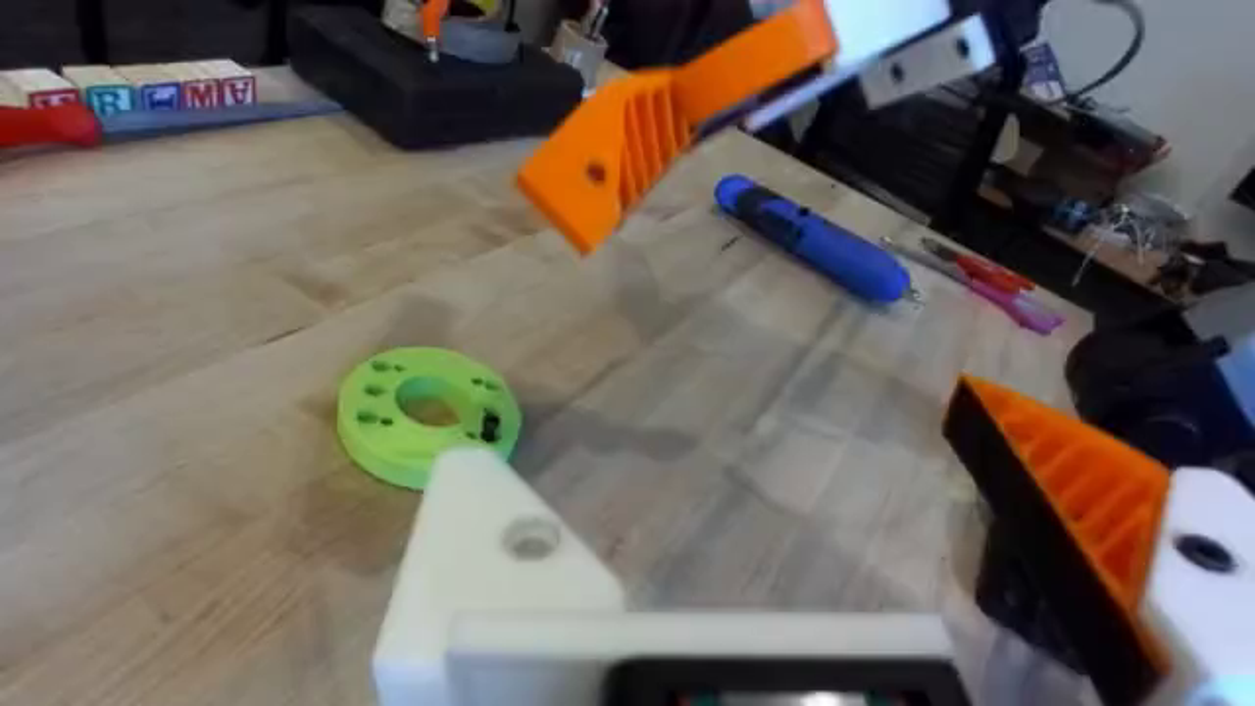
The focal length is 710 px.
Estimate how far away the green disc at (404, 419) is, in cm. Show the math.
Physical size ~ 9.0 cm
Edge pixels: (341, 441), (505, 385)
Size in the image = sqrt((505 - 341)**2 + (441 - 385)**2) = 173 px
Distance from the camera = focal length * physical size / size in the image = 710 * 9.0 / 173 = 36.9 cm
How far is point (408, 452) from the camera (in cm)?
33.2
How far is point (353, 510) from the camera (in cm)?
32.0
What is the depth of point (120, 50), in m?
2.37
